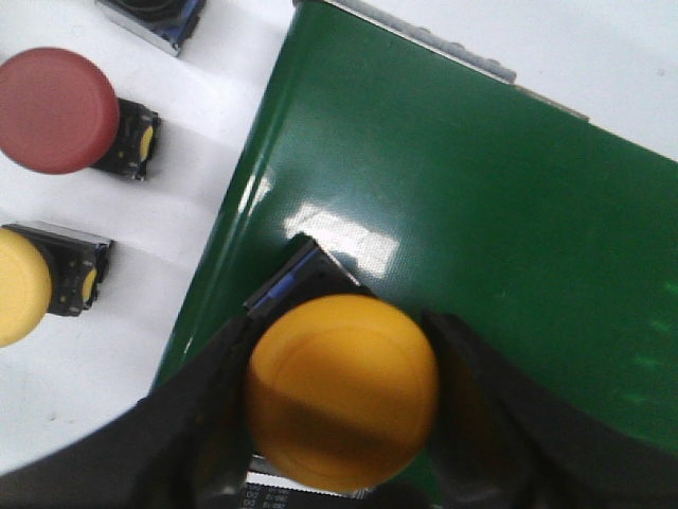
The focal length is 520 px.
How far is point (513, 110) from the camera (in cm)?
18.4
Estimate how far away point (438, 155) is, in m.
0.181
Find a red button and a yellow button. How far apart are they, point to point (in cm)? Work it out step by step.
Red button: pixel (59, 111), depth ≈ 15.8 cm
Yellow button: pixel (24, 273), depth ≈ 15.8 cm
Offset in the image plane ≈ 5.0 cm
Depth offset = 15.8 - 15.8 = 0.0 cm
Straight-line distance = √(offset in the image plane² + depth offset²) = √(5.0² + 0.0²) = 5.0 cm
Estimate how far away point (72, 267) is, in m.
0.193
